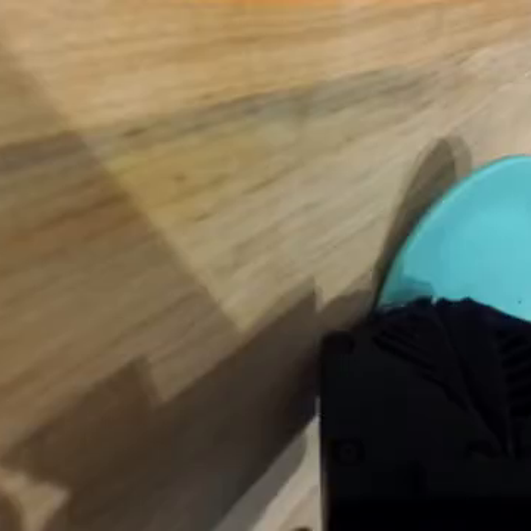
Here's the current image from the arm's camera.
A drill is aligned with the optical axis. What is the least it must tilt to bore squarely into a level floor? Roughly 56°
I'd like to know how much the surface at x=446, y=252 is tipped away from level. Roughly 21°
